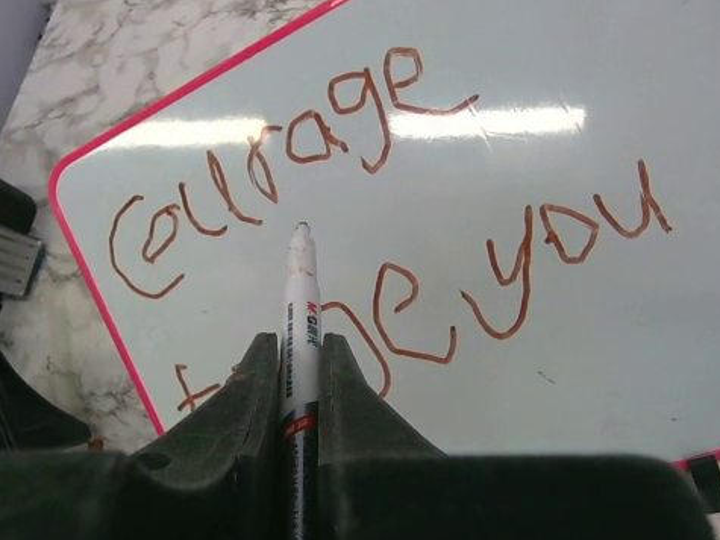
**Question:** Could you figure out which of pixel <576, 172> and pixel <369, 413> is farther away? Reply in plain English.
**Answer:** Pixel <576, 172> is deeper.

**Question:** Depth of pixel <300, 254> from the viewer? Reply in plain English.
**Answer:** 16.9 cm from the camera.

**Question:** In the actual world, pixel <369, 413> is how far from pixel <300, 254>? Reply in plain English.
**Answer:** 8.3 cm or so.

**Question:** which is deeper pixel <676, 202> or pixel <256, 225>
Reply in plain English.
**Answer:** Pixel <256, 225> is more distant.

**Question:** Judging from the image, how far is pixel <576, 172> from pixel <282, 72>? Reply in plain English.
**Answer:** About 16.4 cm.

